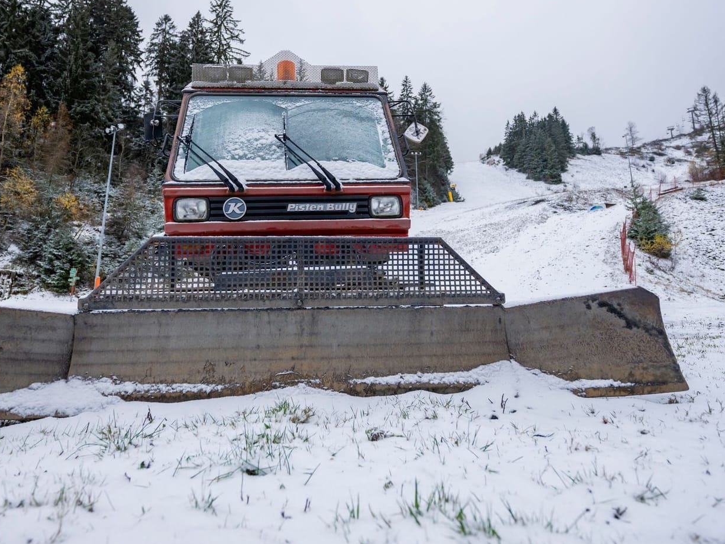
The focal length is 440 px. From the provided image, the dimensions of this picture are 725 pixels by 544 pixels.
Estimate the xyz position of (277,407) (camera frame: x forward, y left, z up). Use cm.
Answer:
(261, 52, -80)

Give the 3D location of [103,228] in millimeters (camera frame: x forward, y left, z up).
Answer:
(19619, 12153, 2054)

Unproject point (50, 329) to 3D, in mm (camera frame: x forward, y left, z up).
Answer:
(2541, 1900, -345)

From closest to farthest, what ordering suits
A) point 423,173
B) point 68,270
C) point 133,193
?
point 68,270 → point 133,193 → point 423,173

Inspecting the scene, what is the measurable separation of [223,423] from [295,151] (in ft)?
9.39

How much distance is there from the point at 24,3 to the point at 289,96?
133 feet

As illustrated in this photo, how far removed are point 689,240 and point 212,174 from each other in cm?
2304

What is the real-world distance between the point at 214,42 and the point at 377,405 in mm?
38533

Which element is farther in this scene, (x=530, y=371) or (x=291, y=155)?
(x=291, y=155)

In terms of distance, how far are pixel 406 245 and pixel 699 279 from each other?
19395 millimetres

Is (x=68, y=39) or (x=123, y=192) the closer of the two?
(x=123, y=192)

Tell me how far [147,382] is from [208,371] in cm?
37

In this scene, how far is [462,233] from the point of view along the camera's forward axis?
98.5 feet

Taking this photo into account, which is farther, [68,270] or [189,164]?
[68,270]

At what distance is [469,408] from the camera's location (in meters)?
2.72

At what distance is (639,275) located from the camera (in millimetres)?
17545

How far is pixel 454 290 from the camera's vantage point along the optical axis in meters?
3.17

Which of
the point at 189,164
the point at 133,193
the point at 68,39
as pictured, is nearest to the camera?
the point at 189,164

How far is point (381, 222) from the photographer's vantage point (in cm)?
406

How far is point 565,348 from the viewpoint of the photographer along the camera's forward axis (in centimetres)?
300

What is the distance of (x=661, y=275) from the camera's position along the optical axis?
17.9 metres

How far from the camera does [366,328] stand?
297 centimetres

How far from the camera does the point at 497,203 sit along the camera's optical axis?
44138 mm
